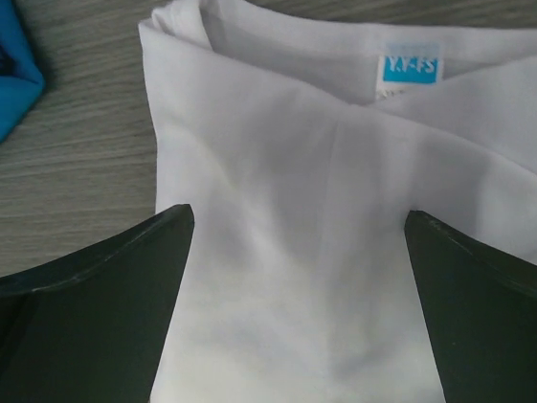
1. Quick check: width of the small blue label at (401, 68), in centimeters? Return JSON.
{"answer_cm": 1.0}
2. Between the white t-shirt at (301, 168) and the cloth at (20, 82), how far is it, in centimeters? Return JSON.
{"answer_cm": 14.0}
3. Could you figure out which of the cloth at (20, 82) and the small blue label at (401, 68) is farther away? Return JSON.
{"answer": "cloth"}
